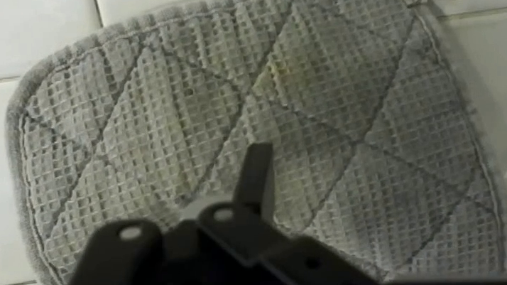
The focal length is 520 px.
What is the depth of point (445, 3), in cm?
25.6
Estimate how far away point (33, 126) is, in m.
0.21
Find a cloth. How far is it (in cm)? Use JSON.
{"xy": [302, 101], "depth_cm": 20.6}
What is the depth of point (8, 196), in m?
0.26
